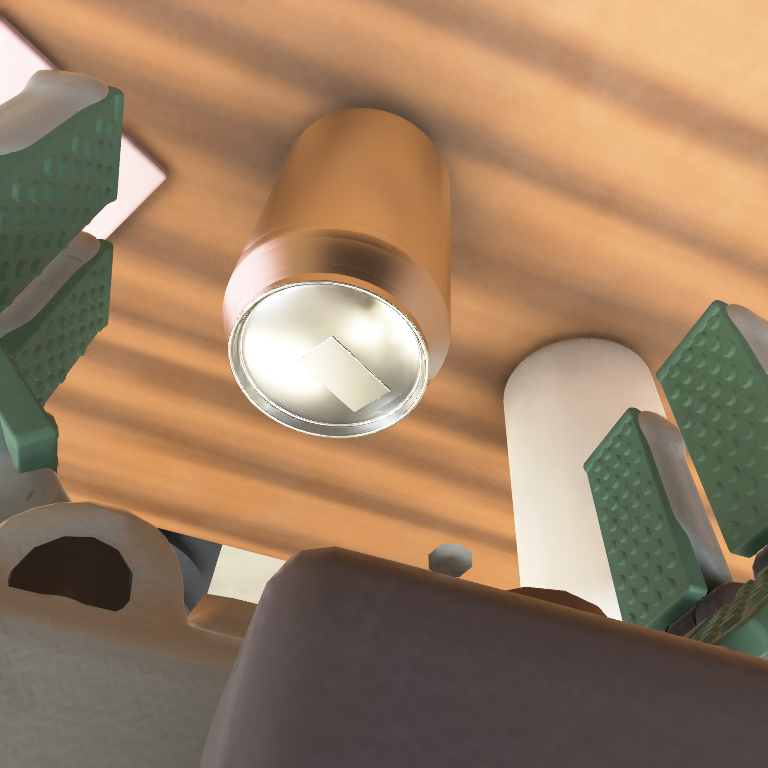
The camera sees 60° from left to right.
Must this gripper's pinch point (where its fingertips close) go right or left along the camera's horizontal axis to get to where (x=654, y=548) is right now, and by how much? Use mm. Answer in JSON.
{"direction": "right", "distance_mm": 48}

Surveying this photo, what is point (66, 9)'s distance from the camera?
9.32 inches

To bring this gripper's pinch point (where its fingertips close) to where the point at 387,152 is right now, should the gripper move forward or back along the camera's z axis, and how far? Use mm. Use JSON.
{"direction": "forward", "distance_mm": 78}

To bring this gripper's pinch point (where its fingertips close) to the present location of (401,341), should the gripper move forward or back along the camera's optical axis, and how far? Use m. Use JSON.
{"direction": "forward", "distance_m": 0.041}

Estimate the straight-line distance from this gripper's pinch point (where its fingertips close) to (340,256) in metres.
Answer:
0.038

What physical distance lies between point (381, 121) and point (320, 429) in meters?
0.111

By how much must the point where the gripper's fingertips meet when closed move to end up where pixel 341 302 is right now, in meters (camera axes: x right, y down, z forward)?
(-0.013, -0.006, 0.034)

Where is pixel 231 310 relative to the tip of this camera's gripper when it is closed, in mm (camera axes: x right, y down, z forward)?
(-43, -5, 45)

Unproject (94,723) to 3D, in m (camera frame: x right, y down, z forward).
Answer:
(-0.018, 0.021, 0.040)

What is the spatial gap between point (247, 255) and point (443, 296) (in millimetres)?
54

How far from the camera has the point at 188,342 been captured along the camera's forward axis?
1.090 ft

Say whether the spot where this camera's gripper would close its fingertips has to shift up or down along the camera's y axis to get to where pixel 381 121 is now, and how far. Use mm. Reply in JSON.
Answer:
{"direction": "up", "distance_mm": 76}

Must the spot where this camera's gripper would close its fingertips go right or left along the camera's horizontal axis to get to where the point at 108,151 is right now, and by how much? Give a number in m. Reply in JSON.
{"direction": "left", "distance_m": 0.049}

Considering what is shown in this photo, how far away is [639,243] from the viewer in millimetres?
280

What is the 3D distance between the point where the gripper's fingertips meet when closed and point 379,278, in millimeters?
34

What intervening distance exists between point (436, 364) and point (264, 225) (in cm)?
6.2

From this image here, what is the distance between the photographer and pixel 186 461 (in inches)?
15.40

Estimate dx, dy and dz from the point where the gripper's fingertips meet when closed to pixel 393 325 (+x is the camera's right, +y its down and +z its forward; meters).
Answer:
(0.000, 0.000, 0.037)

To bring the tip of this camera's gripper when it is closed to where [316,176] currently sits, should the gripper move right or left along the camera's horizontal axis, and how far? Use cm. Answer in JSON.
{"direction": "left", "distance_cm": 2.2}

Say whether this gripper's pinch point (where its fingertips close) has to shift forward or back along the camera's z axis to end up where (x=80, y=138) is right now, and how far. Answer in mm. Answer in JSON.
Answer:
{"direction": "back", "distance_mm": 37}
